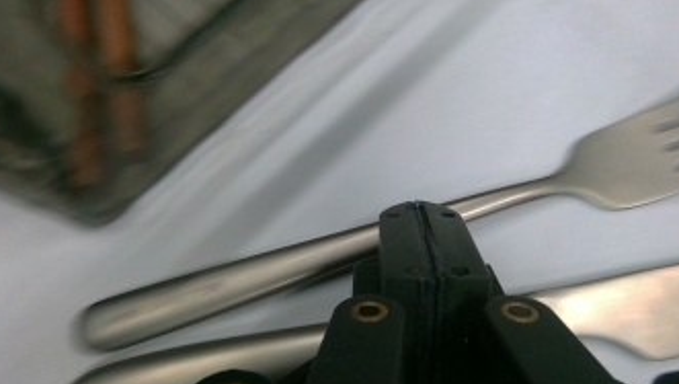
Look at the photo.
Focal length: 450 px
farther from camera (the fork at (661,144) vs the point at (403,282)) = The fork at (661,144)
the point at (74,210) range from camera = 12.0 cm
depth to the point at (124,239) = 12.4 cm
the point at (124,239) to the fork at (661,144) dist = 14.7 cm
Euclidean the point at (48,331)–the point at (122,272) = 2.3 cm
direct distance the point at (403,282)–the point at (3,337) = 10.8 cm
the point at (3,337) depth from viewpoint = 11.9 cm
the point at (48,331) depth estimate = 11.8 cm
